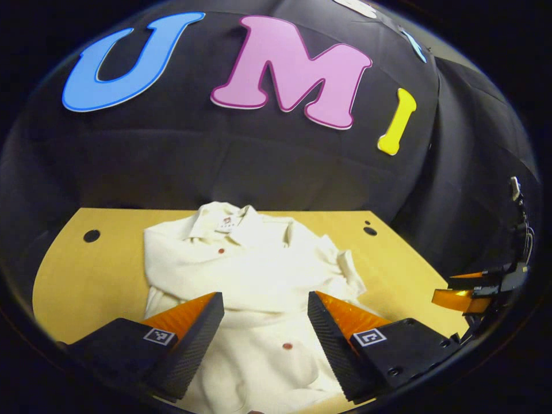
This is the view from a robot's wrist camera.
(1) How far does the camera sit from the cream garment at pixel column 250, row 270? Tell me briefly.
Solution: Maybe 31.3 centimetres.
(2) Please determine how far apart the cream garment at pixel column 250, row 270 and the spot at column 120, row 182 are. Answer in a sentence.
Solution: I get 41.6 centimetres.
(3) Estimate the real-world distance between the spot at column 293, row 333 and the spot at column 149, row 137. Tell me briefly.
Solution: Looks like 50.5 centimetres.
